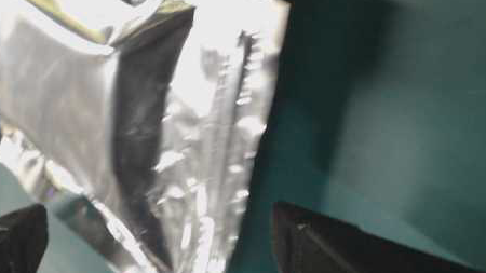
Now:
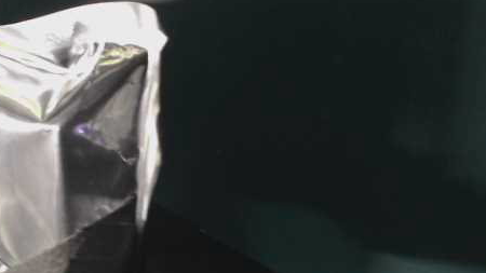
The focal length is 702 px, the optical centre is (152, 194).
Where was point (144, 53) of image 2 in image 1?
[192, 9]
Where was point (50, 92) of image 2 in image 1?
[112, 27]
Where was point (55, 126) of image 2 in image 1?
[113, 55]
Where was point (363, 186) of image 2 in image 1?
[340, 121]
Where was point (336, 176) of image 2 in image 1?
[322, 113]
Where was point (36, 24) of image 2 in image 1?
out of view
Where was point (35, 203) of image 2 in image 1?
[86, 109]
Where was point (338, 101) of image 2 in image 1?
[332, 60]
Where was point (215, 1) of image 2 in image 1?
out of view
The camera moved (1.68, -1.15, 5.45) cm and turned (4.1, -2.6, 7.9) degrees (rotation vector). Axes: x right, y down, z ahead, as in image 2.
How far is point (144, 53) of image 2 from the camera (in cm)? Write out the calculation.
Same point in image 1: (192, 9)
Lens distortion: small
Corrected for the turn = (192, 9) rotated by (-4.1, 2.6, -7.9) degrees = (201, 55)
Disparity in x = 201 - 144 = 57 px
Pixels from centre = 201 - 152 = 49 px
Depth = (focal length · move right - pixels from centre · move ahead) / disparity = (702 · 1.68 - 49 · 5.45) / 57 = (1179.36 - 267.05) / 57 = 912.31 / 57 = 16.0 cm
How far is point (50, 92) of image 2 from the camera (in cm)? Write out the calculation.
Same point in image 1: (112, 27)
Lens distortion: small
Corrected for the turn = (112, 27) rotated by (-4.1, 2.6, -7.9) degrees = (125, 84)
Disparity in x = 125 - 50 = 75 px
Pixels from centre = 125 - 152 = -27 px
Depth = (focal length · move right - pixels from centre · move ahead) / disparity = (702 · 1.68 - (-27) · 5.45) / 75 = (1179.36 - (-147.15)) / 75 = 1326.51 / 75 = 17.7 cm
